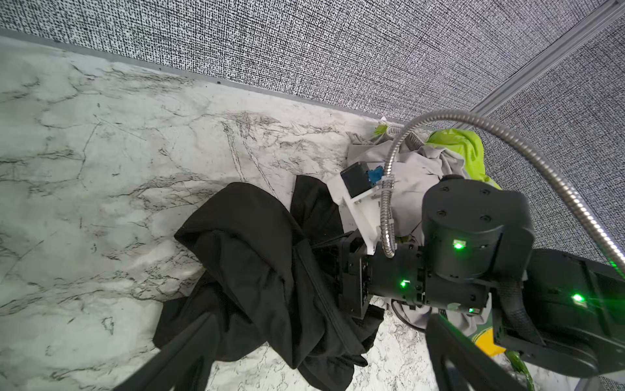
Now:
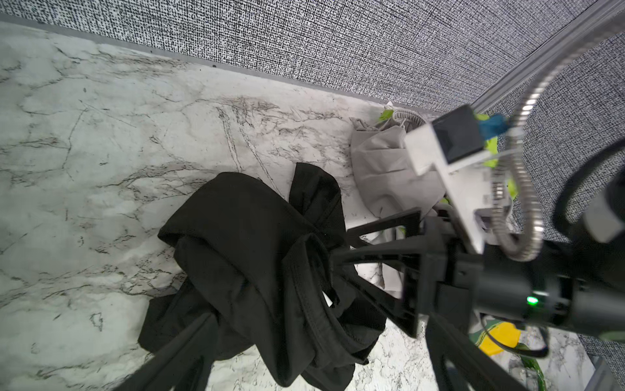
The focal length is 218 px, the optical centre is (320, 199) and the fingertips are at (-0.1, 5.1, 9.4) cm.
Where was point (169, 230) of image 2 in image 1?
[188, 230]
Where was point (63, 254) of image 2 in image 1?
[77, 261]
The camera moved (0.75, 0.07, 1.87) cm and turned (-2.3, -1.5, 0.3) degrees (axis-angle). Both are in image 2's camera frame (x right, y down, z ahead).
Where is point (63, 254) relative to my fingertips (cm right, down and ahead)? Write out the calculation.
In image 1: (77, 261)
Lens distortion: small
Corrected for the turn = (77, 261) rotated by (2.3, 1.5, -0.3) degrees = (92, 251)
Disparity in x = 92 − 63 = 29 px
Pixels from centre = 92 − 320 = -228 px
Depth = (focal length × move right − pixels from centre × move ahead) / disparity = (218 × 0.75 − (-228) × 1.87) / 29 = (163.5 − (-426.36)) / 29 = 589.86 / 29 = 20.3 cm
Right of the camera ≈ -24.0 cm
Down from the camera ≈ 4.7 cm
From the fingertips = (right, down, depth) − fingertips = (-24.0, 4.7, 20.3) − (-0.1, 5.1, 9.4) = (-23.9, -0.4, 10.9) cm
Would closing now pinch that exact spot? no
